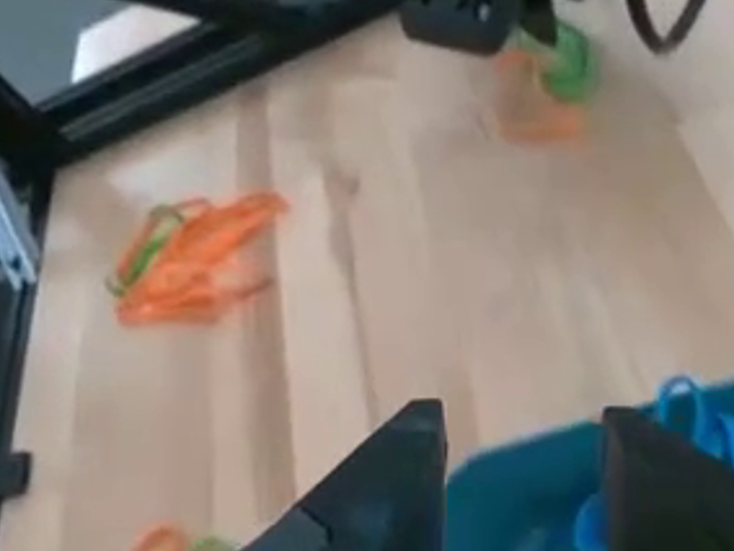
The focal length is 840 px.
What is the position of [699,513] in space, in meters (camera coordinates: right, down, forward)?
(0.030, 0.021, 0.072)

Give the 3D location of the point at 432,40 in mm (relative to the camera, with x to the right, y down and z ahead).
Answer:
(33, -112, 400)

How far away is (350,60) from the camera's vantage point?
0.589m

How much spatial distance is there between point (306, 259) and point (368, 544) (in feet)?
1.408

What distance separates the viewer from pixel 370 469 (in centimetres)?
8.3

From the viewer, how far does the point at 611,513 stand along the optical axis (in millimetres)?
97

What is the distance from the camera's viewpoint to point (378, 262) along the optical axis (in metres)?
0.467

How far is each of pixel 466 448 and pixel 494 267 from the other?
100mm

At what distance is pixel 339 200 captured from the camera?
51.1cm

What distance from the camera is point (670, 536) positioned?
0.257 feet

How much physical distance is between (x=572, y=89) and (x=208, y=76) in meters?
0.278

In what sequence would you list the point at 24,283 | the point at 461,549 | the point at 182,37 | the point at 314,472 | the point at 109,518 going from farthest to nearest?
1. the point at 182,37
2. the point at 24,283
3. the point at 109,518
4. the point at 314,472
5. the point at 461,549

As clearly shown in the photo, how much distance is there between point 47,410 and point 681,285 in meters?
0.370

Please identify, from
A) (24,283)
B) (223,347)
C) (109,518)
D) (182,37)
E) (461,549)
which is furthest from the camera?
(182,37)

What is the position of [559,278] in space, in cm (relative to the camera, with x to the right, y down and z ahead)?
(9.6, 0.1, 40.7)

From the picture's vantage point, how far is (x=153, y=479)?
448 millimetres

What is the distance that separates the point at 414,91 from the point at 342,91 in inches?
2.27

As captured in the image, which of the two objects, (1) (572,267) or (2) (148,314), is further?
(2) (148,314)

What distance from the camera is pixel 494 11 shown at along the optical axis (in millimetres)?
384

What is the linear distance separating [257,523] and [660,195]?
25.4 cm

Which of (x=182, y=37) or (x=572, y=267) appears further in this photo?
(x=182, y=37)

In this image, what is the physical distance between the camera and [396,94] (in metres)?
0.545
